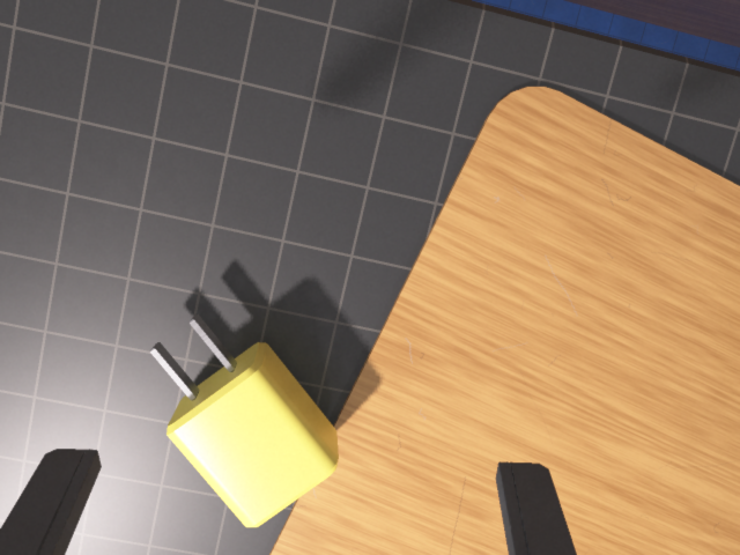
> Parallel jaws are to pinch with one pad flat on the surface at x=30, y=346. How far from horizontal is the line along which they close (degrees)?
90
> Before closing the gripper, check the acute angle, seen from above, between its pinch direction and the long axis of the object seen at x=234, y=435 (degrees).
52
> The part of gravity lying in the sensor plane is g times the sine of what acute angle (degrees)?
12
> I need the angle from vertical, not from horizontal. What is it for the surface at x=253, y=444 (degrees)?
90
